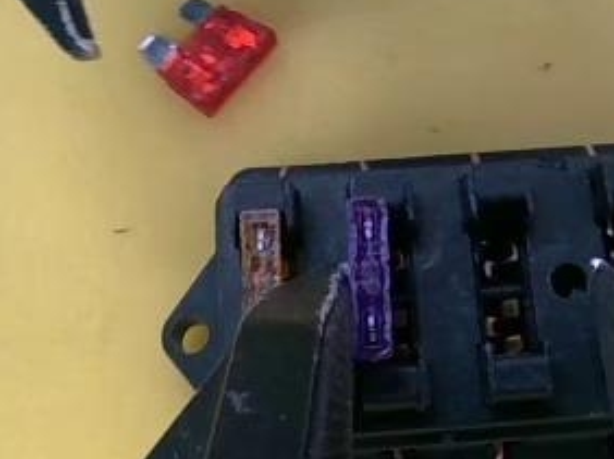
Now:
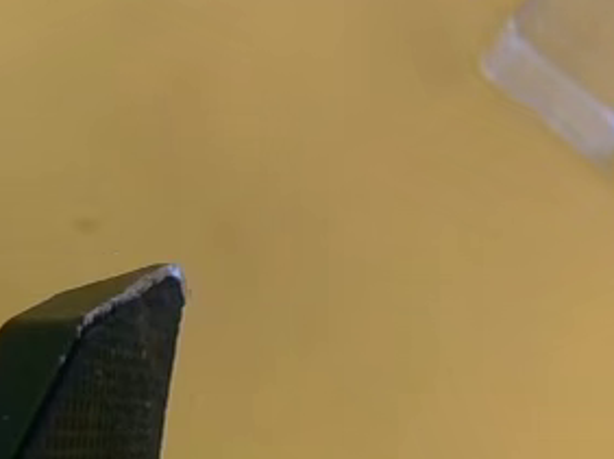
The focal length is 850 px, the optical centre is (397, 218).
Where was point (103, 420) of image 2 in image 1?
on the gripper
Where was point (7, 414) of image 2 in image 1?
on the gripper
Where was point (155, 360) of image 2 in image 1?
on the gripper
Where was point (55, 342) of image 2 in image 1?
on the gripper
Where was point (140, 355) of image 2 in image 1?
on the gripper
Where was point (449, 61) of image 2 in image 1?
out of view
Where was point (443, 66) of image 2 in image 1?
out of view
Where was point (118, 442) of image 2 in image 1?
on the gripper
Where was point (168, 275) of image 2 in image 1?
on the gripper
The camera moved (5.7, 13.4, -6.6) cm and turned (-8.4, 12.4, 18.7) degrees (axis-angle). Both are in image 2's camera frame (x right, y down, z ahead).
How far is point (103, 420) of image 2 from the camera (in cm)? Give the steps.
Match in image 1: it moves with the camera, so can't triangulate
Estimated depth ~ 7.6 cm
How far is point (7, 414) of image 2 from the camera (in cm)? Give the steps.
Match in image 1: it moves with the camera, so can't triangulate
Estimated depth ~ 6.4 cm
